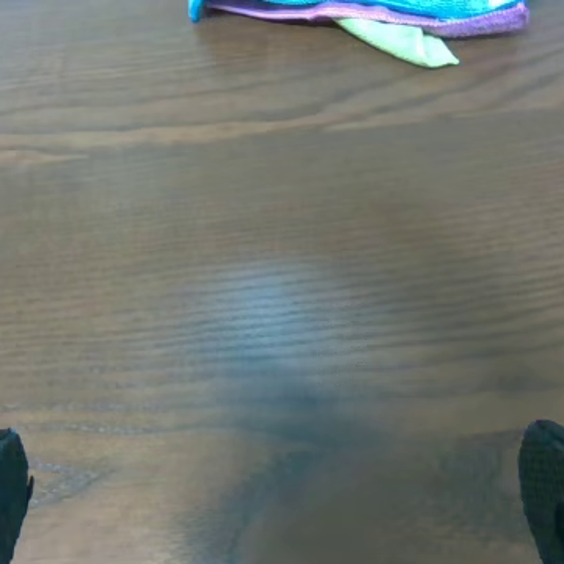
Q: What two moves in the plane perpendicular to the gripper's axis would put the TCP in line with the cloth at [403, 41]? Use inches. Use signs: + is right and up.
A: [3.4, 3.0]
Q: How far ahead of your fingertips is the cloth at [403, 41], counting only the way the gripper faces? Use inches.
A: 11.1
